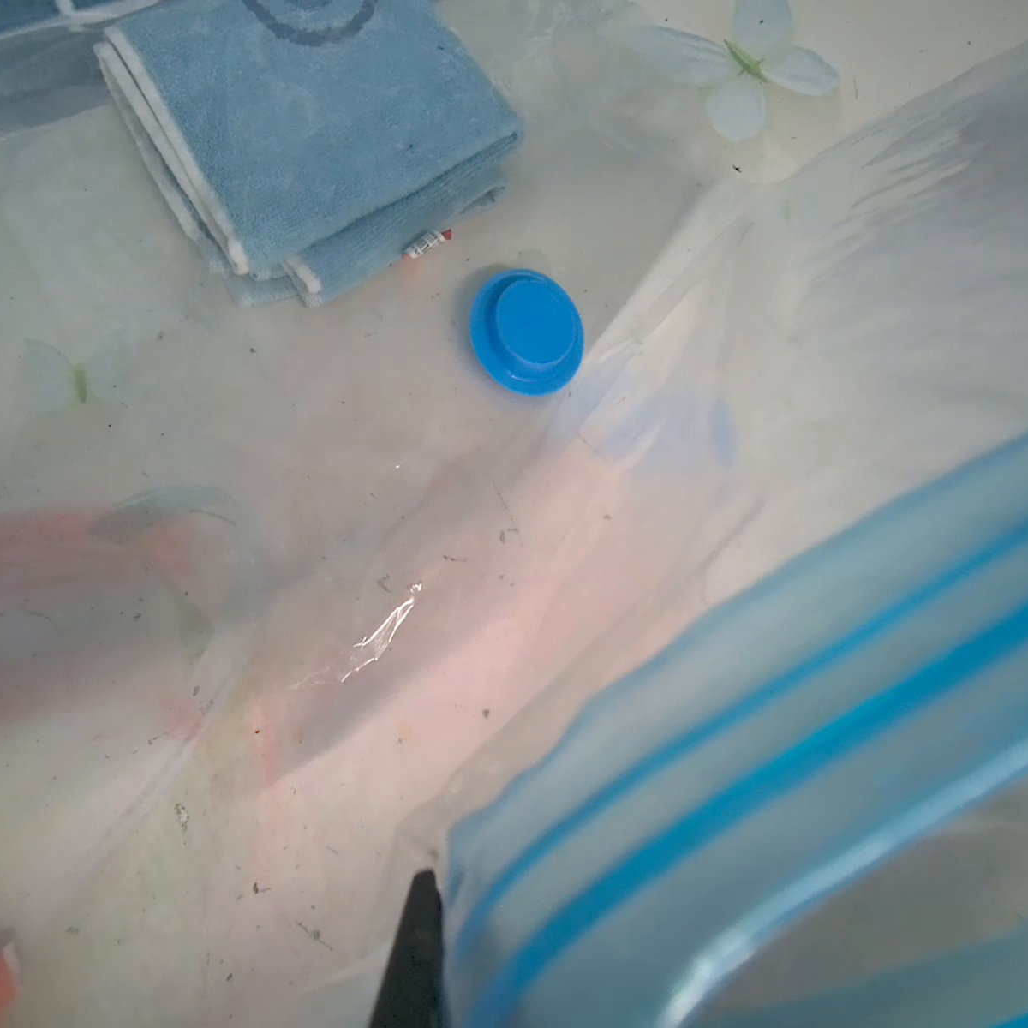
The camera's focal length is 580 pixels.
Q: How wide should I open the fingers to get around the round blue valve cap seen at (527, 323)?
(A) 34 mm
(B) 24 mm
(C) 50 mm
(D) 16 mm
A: (C) 50 mm
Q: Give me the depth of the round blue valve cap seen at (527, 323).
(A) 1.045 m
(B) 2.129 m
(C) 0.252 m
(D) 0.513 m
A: (C) 0.252 m
